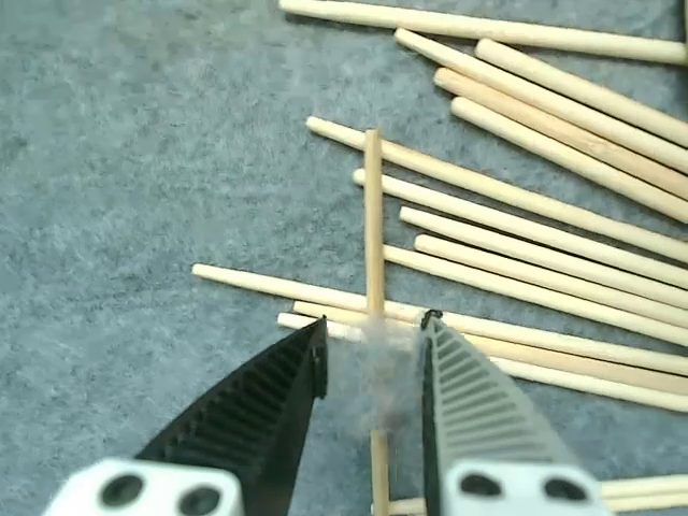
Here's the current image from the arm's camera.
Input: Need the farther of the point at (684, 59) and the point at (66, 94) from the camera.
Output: The point at (66, 94)
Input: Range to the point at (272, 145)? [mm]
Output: 165 mm
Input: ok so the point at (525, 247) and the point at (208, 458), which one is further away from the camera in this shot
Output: The point at (525, 247)
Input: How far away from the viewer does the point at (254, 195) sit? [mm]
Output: 169 mm
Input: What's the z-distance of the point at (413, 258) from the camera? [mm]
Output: 161 mm
